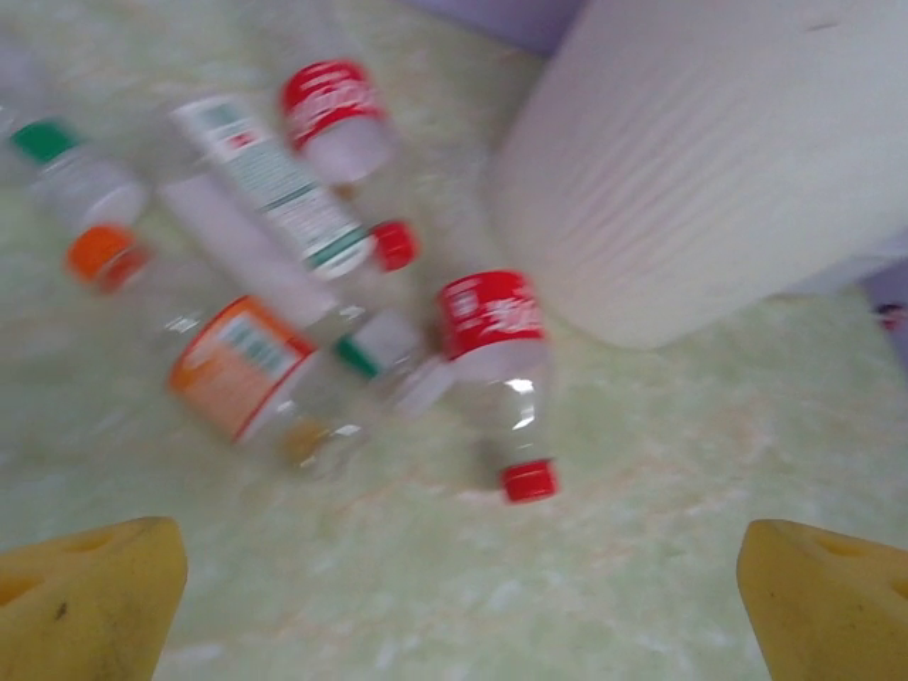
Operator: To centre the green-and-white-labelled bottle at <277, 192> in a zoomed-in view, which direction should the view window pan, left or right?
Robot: left
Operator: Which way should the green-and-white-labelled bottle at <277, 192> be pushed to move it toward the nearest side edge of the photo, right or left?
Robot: left
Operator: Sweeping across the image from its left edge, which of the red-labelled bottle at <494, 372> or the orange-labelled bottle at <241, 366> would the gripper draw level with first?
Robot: the orange-labelled bottle
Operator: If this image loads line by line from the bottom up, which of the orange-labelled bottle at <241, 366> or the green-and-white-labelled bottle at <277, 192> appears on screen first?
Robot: the orange-labelled bottle
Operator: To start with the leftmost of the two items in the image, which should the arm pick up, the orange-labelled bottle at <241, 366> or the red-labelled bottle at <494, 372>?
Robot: the orange-labelled bottle
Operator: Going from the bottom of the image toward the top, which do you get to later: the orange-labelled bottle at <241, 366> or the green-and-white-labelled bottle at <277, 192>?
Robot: the green-and-white-labelled bottle
